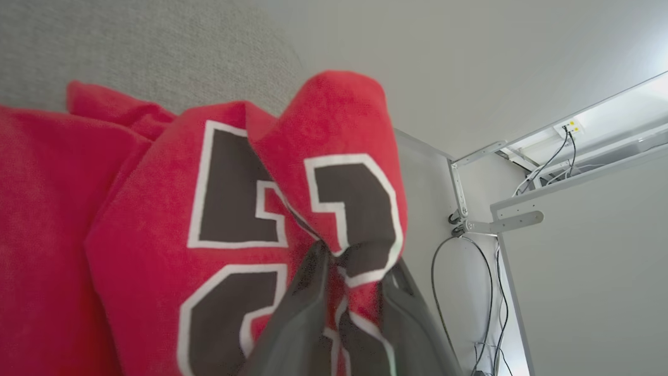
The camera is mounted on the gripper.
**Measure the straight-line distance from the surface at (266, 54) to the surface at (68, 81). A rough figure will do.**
Approx. 0.16 m.

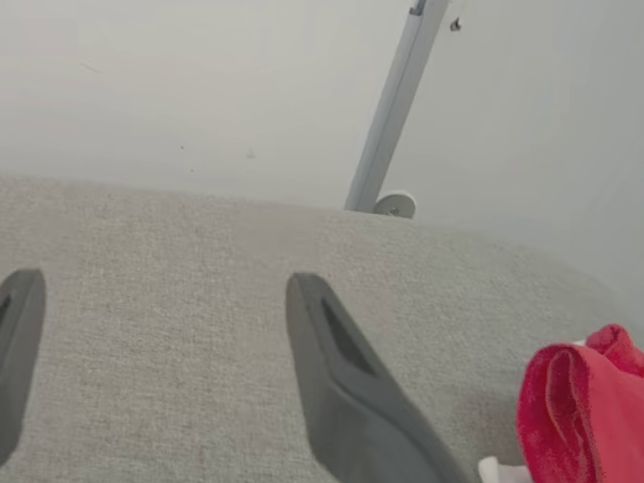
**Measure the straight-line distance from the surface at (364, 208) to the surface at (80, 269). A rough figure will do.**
Approx. 0.39 m.

